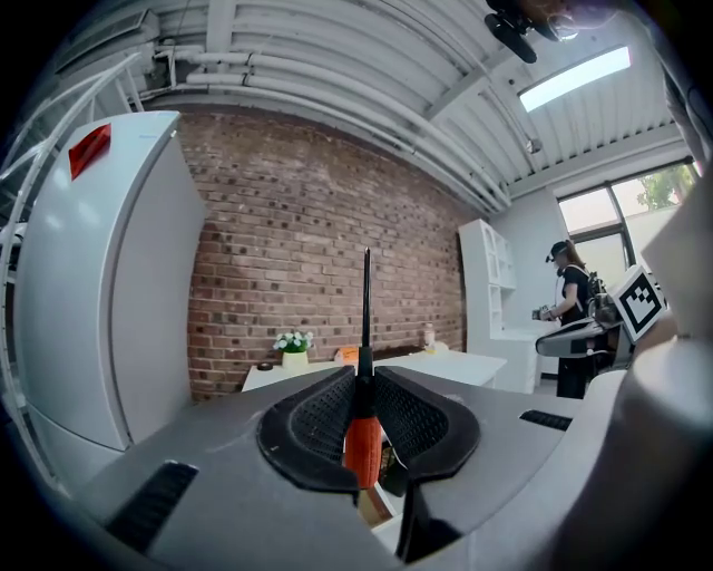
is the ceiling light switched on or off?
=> switched on
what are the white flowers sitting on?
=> the white table by the brick wall
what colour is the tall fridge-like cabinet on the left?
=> it's a pale grey or silvery white.
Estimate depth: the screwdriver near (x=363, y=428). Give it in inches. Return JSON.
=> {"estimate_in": 3.7}
